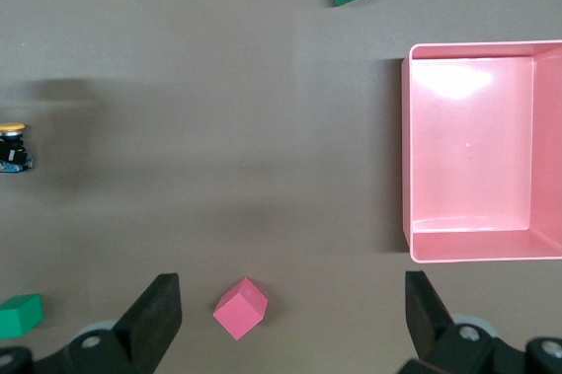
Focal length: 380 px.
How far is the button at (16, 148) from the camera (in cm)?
63.3
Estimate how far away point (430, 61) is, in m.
0.63
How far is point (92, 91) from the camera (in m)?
0.65
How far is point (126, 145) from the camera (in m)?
0.66
